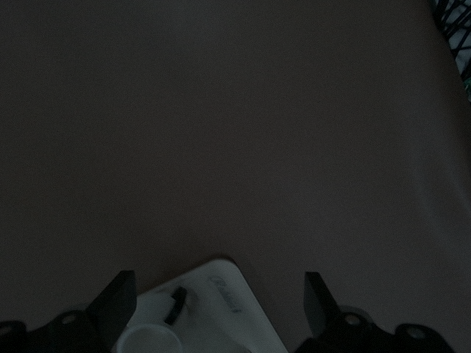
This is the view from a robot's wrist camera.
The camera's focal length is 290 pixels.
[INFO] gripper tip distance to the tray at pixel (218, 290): 0.352m
